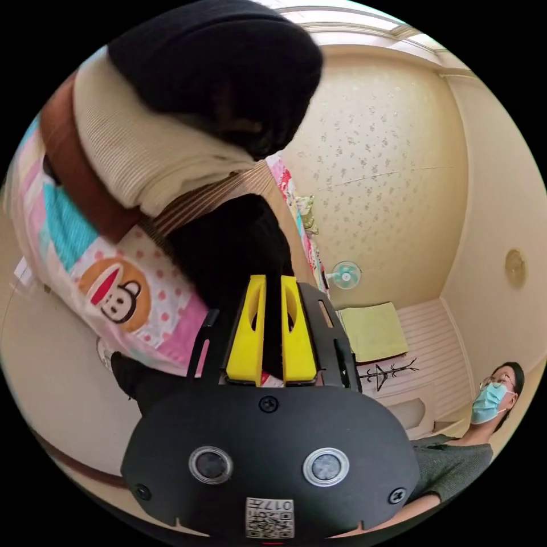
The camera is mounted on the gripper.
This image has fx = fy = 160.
Input: If I'm looking through this camera, how far away is the surface at x=315, y=232?
A: 1.91 m
B: 5.57 m
C: 3.26 m
Output: A
Input: Compute the depth of the surface at x=284, y=168 in camera coordinates.
A: 1.44 m
B: 2.10 m
C: 0.99 m
Output: A
Input: Would you say the surface at x=149, y=271 or the surface at x=334, y=201 is farther from the camera?
A: the surface at x=149, y=271
B: the surface at x=334, y=201
Output: B
Input: I'm trying to tell which is farther from the camera, the surface at x=216, y=186 or the surface at x=404, y=233.
A: the surface at x=216, y=186
B: the surface at x=404, y=233
Output: B
